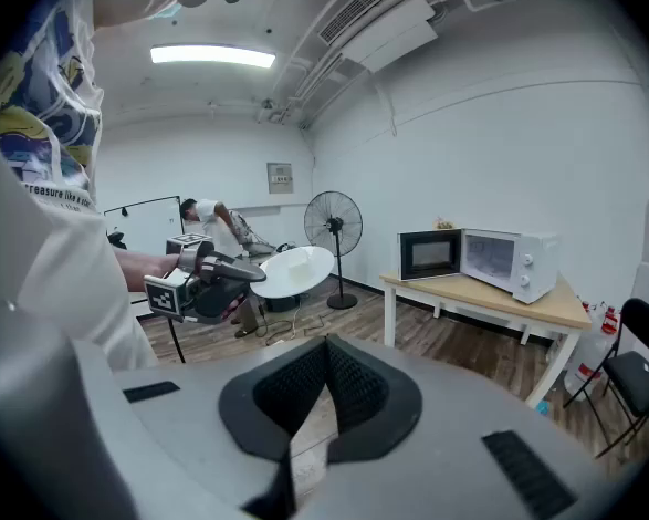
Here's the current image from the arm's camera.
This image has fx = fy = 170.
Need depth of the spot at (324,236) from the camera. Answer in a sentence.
Along the camera's viewing axis, the spot at (324,236) is 6.3 ft out.
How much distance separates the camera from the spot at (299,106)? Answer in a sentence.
In this image, the depth of the spot at (299,106) is roughly 6.7 ft.
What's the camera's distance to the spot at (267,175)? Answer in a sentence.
From the look of it, the spot at (267,175) is 8.1 ft from the camera.
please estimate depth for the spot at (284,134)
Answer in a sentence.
The scene depth at the spot at (284,134) is 8.1 ft.
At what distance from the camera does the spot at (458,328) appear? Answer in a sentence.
From where the picture was taken, the spot at (458,328) is about 4.2 ft away.
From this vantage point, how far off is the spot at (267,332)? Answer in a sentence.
The range from the camera to the spot at (267,332) is 5.4 ft.
